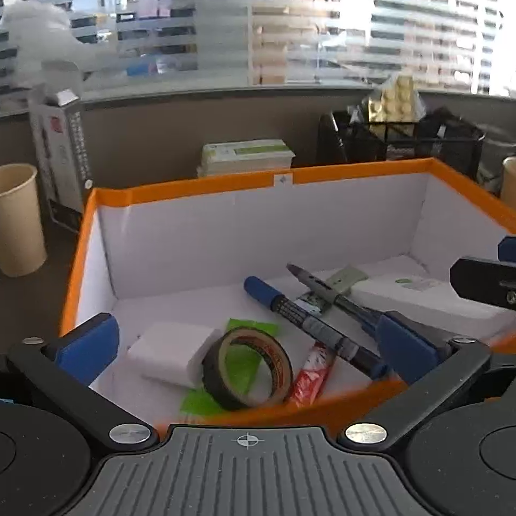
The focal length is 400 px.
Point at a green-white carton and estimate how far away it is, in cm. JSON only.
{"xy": [249, 155], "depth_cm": 42.6}
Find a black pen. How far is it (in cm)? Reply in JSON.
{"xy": [326, 292], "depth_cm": 30.4}
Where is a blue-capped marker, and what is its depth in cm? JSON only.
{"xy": [303, 321], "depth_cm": 28.0}
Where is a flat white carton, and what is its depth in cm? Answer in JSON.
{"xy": [421, 299], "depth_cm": 25.2}
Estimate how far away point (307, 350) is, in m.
0.275
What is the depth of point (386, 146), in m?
0.380
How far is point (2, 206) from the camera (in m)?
0.304
